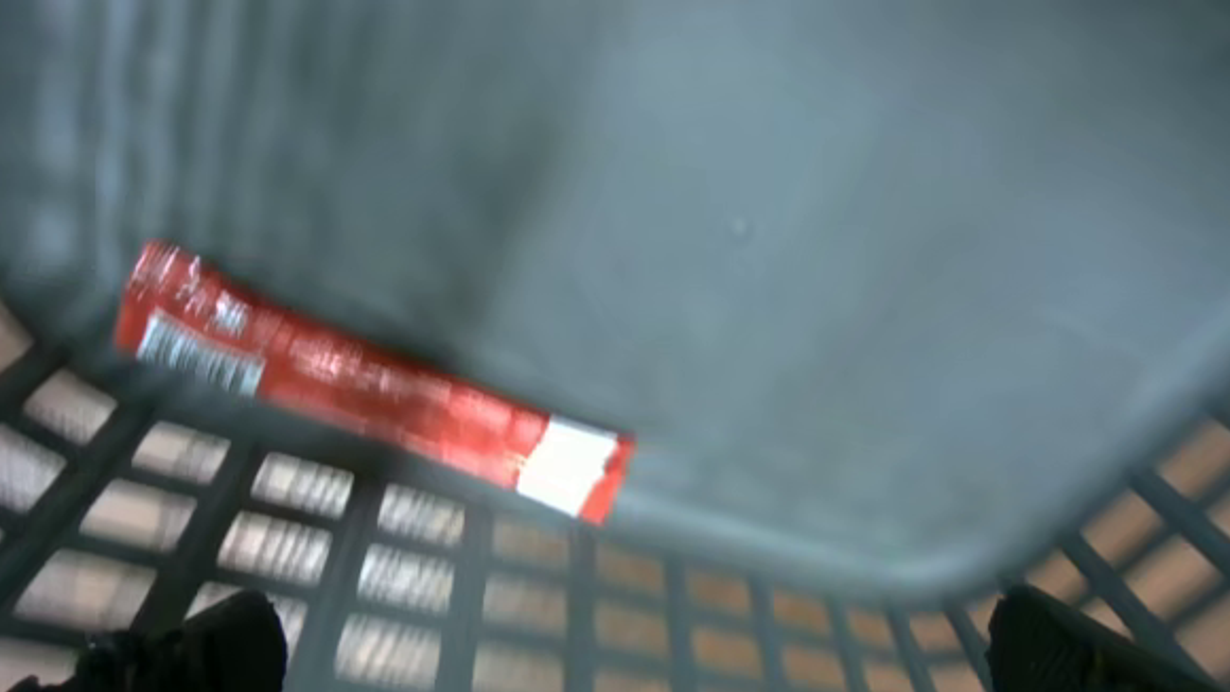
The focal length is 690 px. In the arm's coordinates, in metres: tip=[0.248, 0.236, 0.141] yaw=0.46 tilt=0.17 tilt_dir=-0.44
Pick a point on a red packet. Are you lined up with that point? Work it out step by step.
Red packet: pixel (198, 327)
Where the gripper would land: (591, 259)
Gap right in the image ≈ -0.114 m
Gap up in the image ≈ -0.015 m
Image right, in the arm's axes = (cos(yaw), sin(yaw)) = (cos(0.46), sin(0.46)) = (0.896, 0.444)
Image up, in the arm's axes = (-sin(yaw), cos(yaw)) = (-0.444, 0.896)
Move = gap right × image right + gap up × image up = -0.114 × (0.896, 0.444) + (-0.015) × (-0.444, 0.896) = (-0.095, -0.064) m
New position = tip + move = (0.248, 0.236) + (-0.095, -0.064) = (0.153, 0.172) m
Length of the move = √((-0.095)² + (-0.064)²) = 0.115 m
Lined up (within 0.02 m)? 0.115 ≥ 0.02, so no
